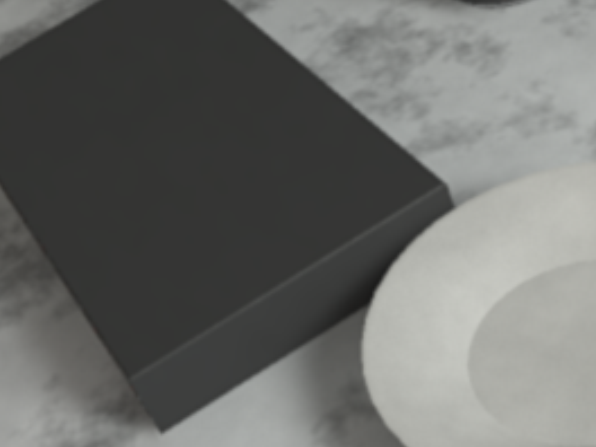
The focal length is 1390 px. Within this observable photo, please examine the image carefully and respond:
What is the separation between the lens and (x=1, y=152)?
613 mm

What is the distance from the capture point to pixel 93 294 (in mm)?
521

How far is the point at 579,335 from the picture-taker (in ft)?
1.550

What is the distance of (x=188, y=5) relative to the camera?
0.653 metres

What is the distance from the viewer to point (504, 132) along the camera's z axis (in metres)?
0.567

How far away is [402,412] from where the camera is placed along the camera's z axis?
45.1 cm

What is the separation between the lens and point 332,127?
0.551 meters
